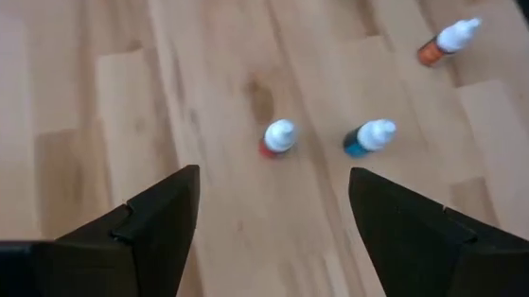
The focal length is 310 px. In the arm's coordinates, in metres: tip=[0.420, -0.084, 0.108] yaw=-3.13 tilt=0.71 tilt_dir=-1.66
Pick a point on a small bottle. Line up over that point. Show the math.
Small bottle: at (455, 36)
Spot straight below the gripper: (257, 209)
Offset right in the image ≈ 0.133 m
Offset up in the image ≈ 0.111 m
Image right, in the arm's axes = (cos(yaw), sin(yaw)) = (cos(-3.13), sin(-3.13)) = (-1.000, -0.012)
Image up, in the arm's axes = (-sin(yaw), cos(yaw)) = (0.012, -1.000)
Move = offset right × image right + offset up × image up = 0.133 × (-1.000, -0.012) + 0.111 × (0.012, -1.000) = (-0.132, -0.113) m
Target = tip + move = (0.420, -0.084) + (-0.132, -0.113) = (0.288, -0.197) m
Distance to move = √((-0.132)² + (-0.113)²) = 0.174 m
Lined up to begin with (within 0.02 m)? 0.174 ≥ 0.02, so no
